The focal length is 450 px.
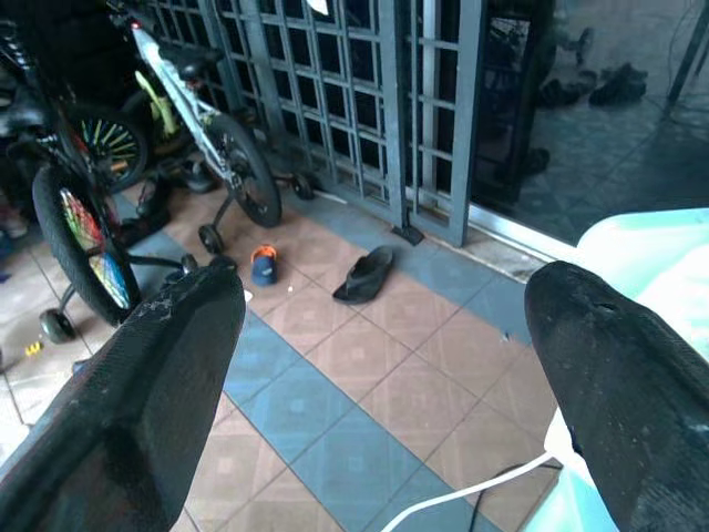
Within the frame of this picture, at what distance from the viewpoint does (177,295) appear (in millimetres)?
77

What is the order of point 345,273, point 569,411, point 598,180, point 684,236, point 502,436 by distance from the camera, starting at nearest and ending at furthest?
point 569,411
point 684,236
point 502,436
point 598,180
point 345,273

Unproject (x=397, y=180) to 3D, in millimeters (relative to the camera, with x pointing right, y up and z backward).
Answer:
(111, 241, -1278)

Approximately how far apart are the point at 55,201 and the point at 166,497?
3.730 ft

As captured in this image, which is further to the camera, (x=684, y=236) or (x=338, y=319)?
(x=338, y=319)

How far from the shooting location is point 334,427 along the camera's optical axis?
37.55 inches

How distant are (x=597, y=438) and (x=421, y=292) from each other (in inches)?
44.58

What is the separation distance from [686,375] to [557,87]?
43.18 inches

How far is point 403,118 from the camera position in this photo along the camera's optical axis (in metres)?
1.167

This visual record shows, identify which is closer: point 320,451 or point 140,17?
point 320,451

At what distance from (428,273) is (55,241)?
899mm

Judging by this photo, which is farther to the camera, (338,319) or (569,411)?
(338,319)

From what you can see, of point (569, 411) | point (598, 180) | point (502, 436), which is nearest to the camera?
point (569, 411)

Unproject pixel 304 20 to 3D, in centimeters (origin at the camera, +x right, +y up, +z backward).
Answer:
(-15.0, 68.0, -123.6)

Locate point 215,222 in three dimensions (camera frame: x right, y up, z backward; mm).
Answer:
(-440, 131, -1375)

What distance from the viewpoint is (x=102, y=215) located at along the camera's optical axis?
1182 millimetres

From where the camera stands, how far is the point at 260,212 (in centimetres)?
146.3

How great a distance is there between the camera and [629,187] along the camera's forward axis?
101.7 centimetres

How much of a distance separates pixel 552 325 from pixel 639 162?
1090 mm

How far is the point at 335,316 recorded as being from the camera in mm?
1175

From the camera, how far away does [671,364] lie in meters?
0.063

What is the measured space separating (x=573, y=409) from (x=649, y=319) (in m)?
0.022

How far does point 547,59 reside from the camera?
38.34 inches
